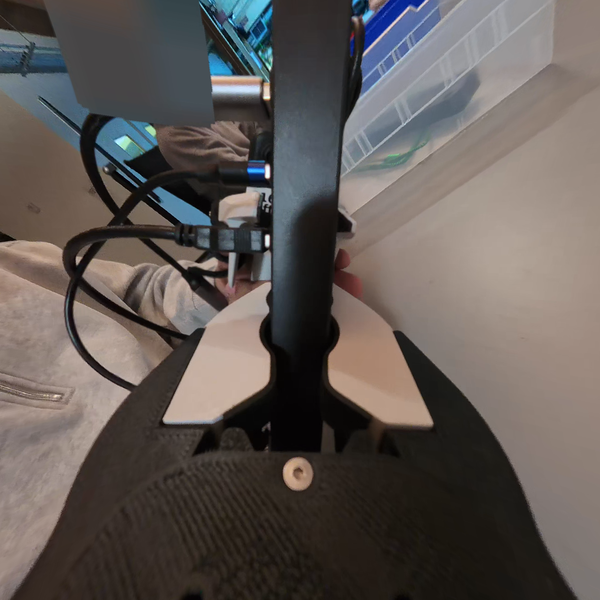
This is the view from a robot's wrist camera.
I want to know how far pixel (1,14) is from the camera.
301.3 cm
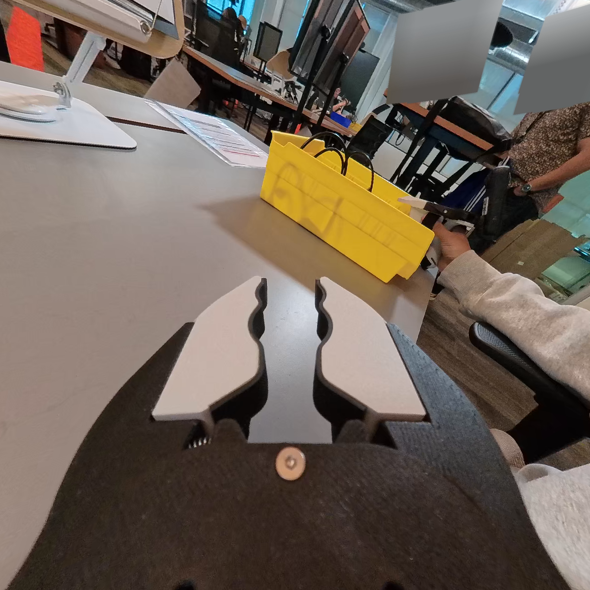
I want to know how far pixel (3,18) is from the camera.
267.8 cm
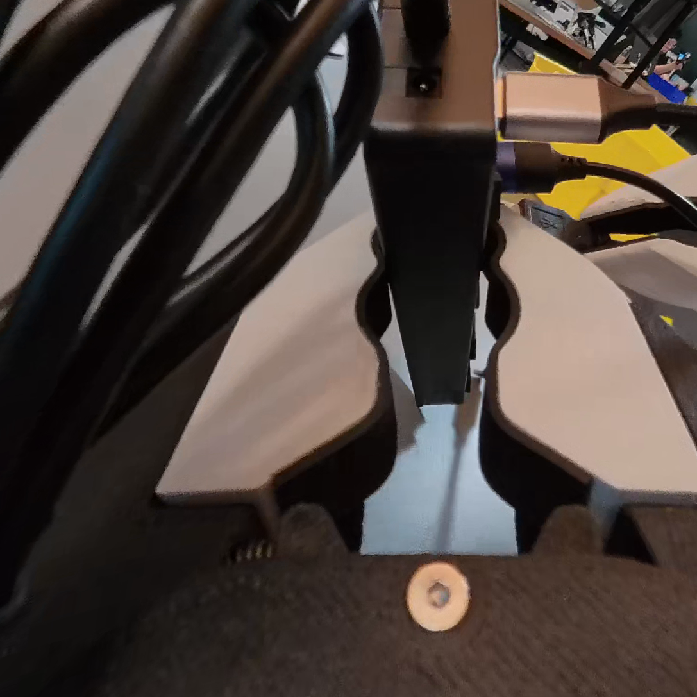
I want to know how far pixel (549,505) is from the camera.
7.2 cm
